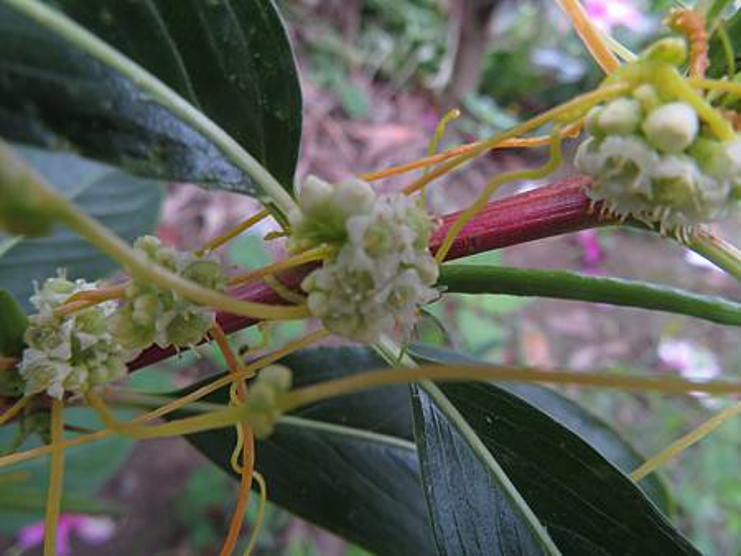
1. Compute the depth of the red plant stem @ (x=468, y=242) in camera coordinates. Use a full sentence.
Seen from the camera, the red plant stem @ (x=468, y=242) lies at a depth of 13.4 centimetres.
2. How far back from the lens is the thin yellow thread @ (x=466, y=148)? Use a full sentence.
The camera sees the thin yellow thread @ (x=466, y=148) at a depth of 13.3 centimetres.
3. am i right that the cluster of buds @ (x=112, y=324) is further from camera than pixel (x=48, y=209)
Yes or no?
yes
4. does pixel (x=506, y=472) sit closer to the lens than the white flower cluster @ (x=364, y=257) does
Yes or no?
no
